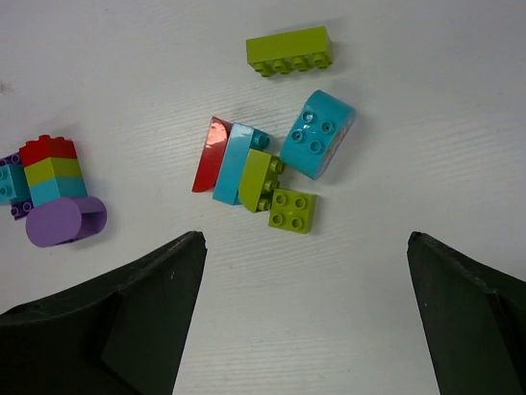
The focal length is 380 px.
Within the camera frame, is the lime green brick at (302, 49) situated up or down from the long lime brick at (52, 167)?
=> up
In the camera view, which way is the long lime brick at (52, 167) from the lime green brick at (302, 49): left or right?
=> left
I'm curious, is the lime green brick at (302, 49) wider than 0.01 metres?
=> yes
